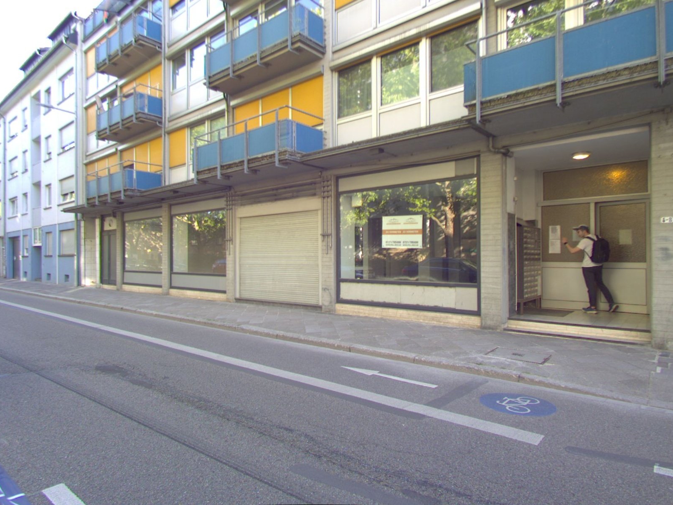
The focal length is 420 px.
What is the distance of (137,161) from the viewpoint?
17.1m

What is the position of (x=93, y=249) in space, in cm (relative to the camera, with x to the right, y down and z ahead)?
(-1236, -16, 2073)

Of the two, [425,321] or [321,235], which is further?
[321,235]

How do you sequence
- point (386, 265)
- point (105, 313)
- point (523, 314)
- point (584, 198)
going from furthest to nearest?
point (386, 265)
point (105, 313)
point (584, 198)
point (523, 314)

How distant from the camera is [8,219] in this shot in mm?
29844

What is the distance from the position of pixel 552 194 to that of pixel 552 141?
2.32 m

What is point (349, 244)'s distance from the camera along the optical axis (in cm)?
1080

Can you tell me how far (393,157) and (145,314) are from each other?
8016mm

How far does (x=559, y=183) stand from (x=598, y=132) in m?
2.46

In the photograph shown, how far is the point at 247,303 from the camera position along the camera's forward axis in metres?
12.5

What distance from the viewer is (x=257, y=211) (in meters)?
12.3

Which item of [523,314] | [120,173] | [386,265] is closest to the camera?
[523,314]

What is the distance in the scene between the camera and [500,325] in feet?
25.9

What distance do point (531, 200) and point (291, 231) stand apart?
596 centimetres

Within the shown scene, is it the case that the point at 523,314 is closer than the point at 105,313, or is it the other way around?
the point at 523,314

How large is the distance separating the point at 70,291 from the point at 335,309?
51.3 ft

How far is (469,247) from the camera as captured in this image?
1720 centimetres

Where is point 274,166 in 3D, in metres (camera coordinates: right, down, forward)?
(-1.50, -2.01, 10.05)

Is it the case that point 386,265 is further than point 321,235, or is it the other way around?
point 386,265

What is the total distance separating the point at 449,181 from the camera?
872 centimetres

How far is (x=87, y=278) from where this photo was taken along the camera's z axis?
20511 millimetres

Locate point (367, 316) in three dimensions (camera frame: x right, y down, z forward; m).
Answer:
(0.72, 1.45, 9.86)

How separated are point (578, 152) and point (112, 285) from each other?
18.3m
